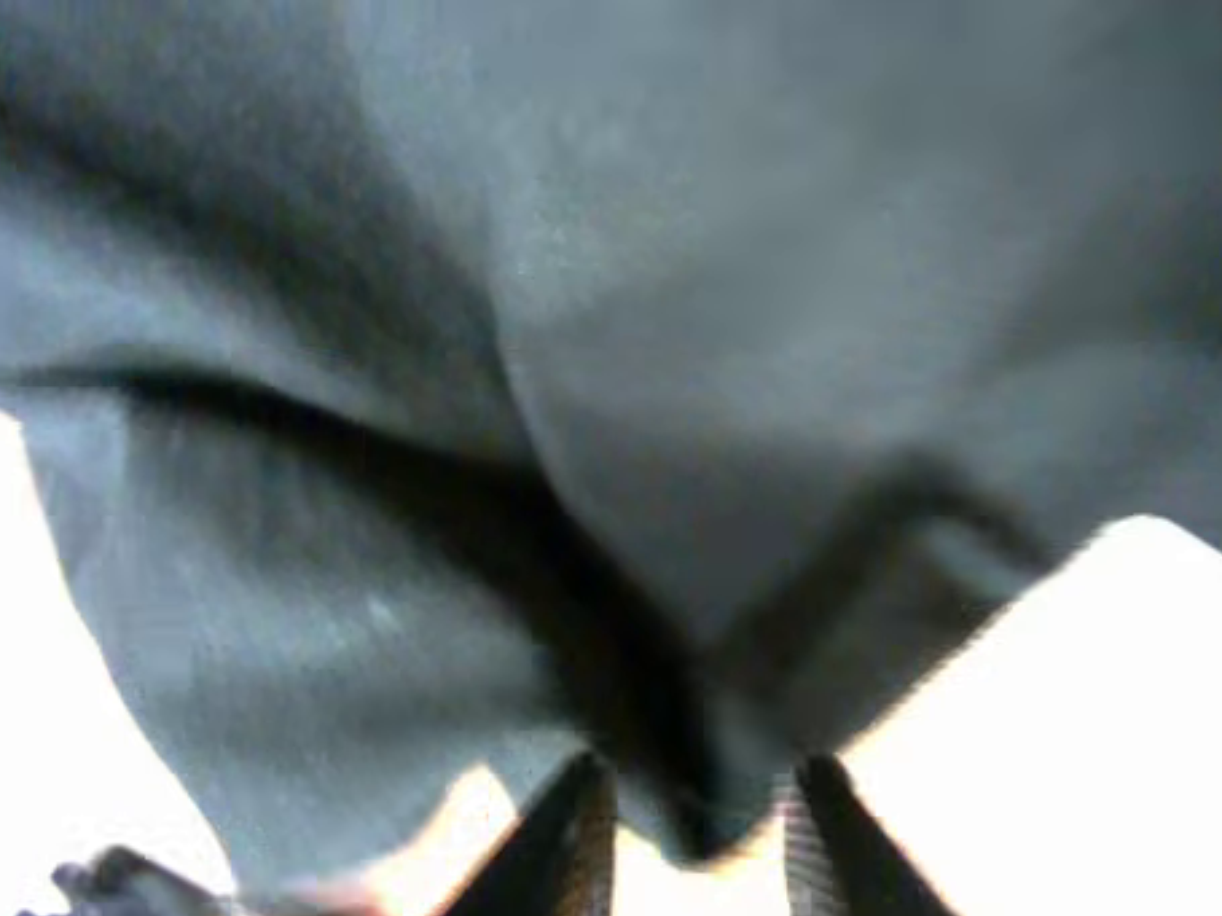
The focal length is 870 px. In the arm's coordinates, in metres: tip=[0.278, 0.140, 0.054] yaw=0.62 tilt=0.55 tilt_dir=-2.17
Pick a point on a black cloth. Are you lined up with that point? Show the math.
Black cloth: pixel (586, 350)
Spot straight below the gripper: (898, 499)
Offset right in the image ~ -0.056 m
Offset up in the image ~ 0.014 m
Image right, in the arm's axes = (cos(yaw), sin(yaw)) = (cos(0.62), sin(0.62)) = (0.814, 0.581)
Image up, in the arm's axes = (-sin(yaw), cos(yaw)) = (-0.581, 0.814)
Move = offset right * image right + offset up * image up = -0.056 * (0.814, 0.581) + 0.014 * (-0.581, 0.814) = (-0.054, -0.021) m
Goal = tip + move = (0.278, 0.140) + (-0.054, -0.021) = (0.224, 0.119) m
Distance to move = sqrt((-0.054)**2 + (-0.021)**2) = 0.058 m
Lined up (within 0.02 m)? 0.058 >= 0.02, so no
